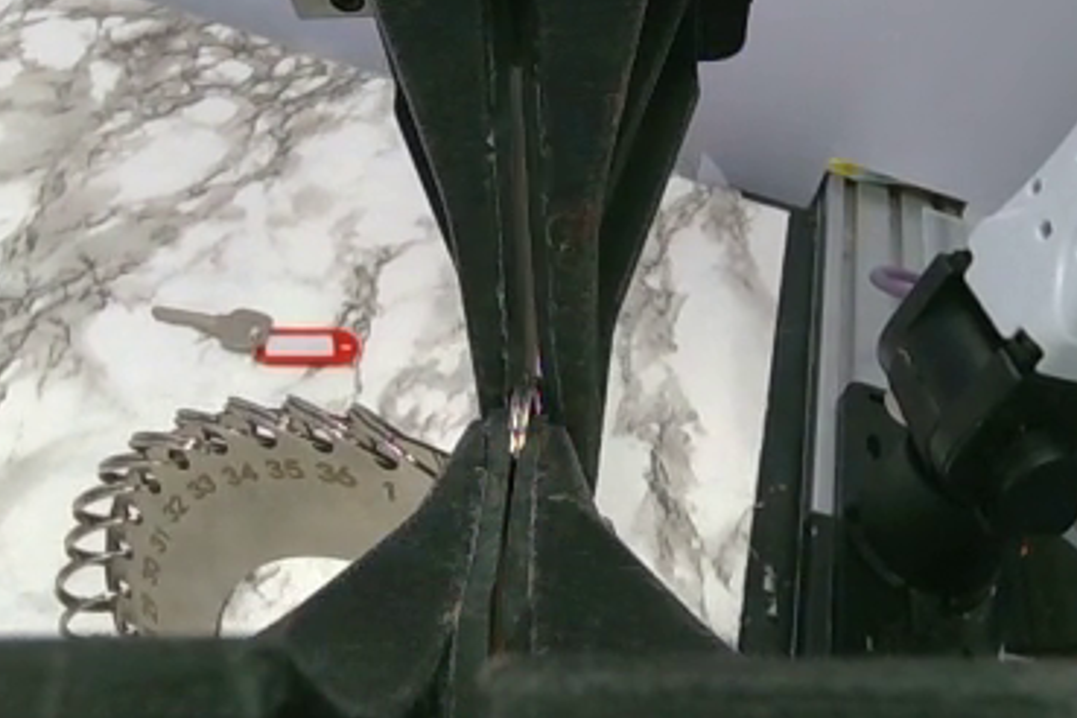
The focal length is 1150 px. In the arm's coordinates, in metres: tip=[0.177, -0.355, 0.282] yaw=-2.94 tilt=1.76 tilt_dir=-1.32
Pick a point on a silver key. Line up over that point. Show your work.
Silver key: pixel (240, 328)
Spot straight below the gripper: below the picture
Offset right in the picture ≈ -0.088 m
Offset up in the picture ≈ 0.294 m
Picture right, in the arm's axes = (cos(yaw), sin(yaw)) = (cos(-2.94), sin(-2.94)) = (-0.980, -0.200)
Picture up, in the arm's axes = (-sin(yaw), cos(yaw)) = (0.200, -0.980)
Move = offset right · picture right + offset up · picture up = -0.088 · (-0.980, -0.200) + 0.294 · (0.200, -0.980) = (0.145, -0.271) m
Goal = tip + move = (0.177, -0.355) + (0.145, -0.271) = (0.322, -0.626) m
Length of the move = √(0.145² + (-0.271)²) = 0.307 m
Lined up before the move (within 0.02 m)? 0.307 ≥ 0.02, so no
